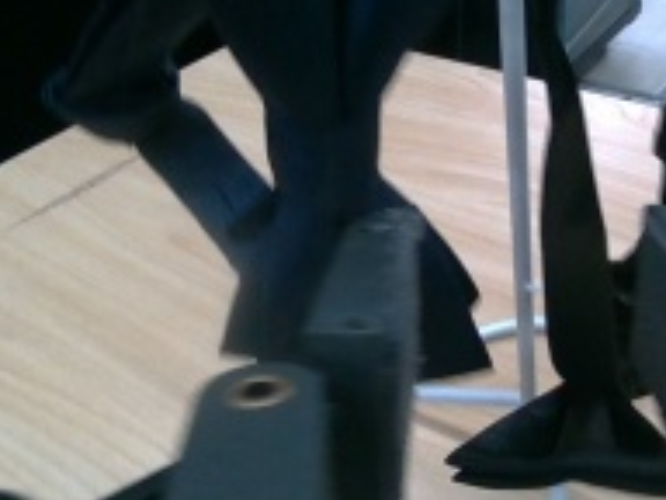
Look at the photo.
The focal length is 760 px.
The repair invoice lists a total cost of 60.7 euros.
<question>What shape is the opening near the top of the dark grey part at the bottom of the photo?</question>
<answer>Round or oval</answer>
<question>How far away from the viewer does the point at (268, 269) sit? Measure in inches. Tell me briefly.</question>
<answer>About 4.6 inches from the camera.</answer>
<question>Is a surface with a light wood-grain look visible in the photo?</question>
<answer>Yes, a surface with a light wood-grain look is visible.</answer>
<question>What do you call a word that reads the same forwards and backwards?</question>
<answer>A palindrome</answer>
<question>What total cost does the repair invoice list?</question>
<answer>60.7 euros</answer>
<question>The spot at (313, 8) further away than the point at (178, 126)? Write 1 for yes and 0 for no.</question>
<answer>0</answer>
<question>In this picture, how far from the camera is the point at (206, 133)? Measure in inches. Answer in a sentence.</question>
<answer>It's about 6.3 inches away.</answer>
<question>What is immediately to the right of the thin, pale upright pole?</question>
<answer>A long black strip-like item that flares out at the bottom is next to the pole.</answer>
